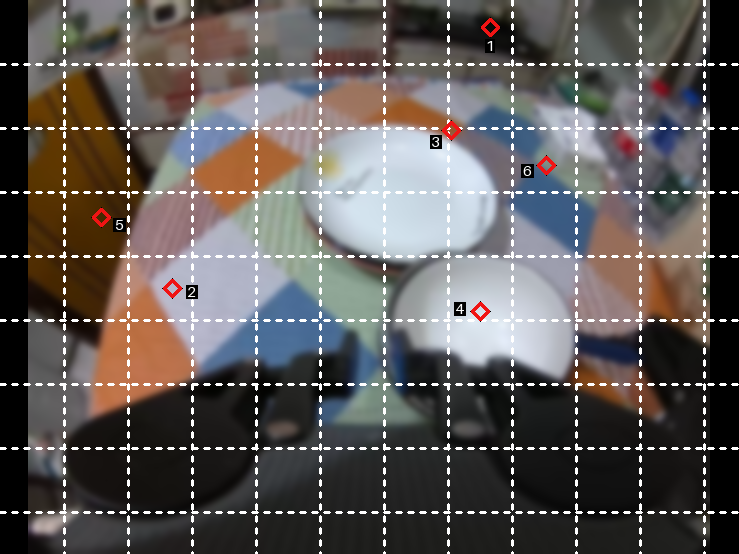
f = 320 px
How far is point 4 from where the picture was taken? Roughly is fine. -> Approximately 23 centimetres.
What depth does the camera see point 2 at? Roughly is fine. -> Approximately 29 centimetres.
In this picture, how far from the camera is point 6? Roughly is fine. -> Approximately 44 centimetres.
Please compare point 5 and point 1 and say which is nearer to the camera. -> Point 5.
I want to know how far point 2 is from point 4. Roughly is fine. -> Approximately 30 centimetres.
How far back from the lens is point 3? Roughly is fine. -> Approximately 46 centimetres.
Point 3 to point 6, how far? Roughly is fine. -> Approximately 16 centimetres.
